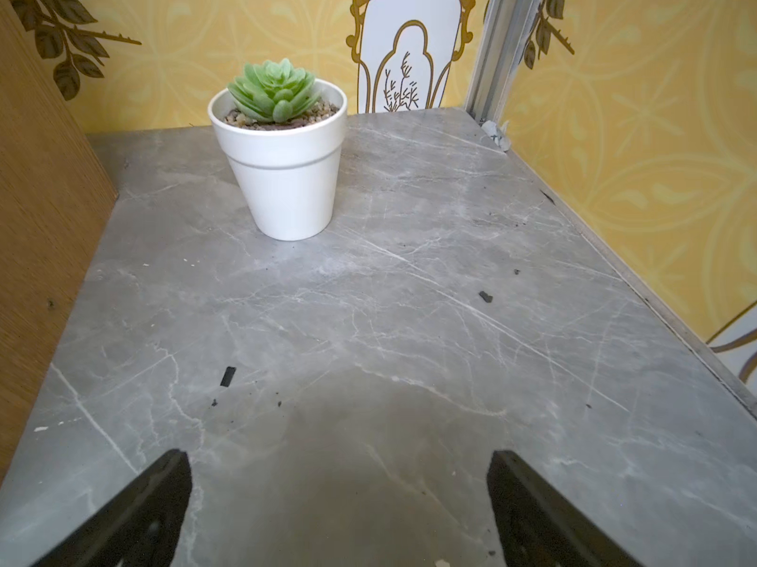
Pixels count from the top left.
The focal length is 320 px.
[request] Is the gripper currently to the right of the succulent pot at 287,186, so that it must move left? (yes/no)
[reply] yes
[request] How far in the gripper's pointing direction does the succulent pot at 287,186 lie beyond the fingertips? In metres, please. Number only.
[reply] 0.161
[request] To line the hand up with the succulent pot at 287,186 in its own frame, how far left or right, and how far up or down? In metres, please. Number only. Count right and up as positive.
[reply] [-0.034, 0.047]
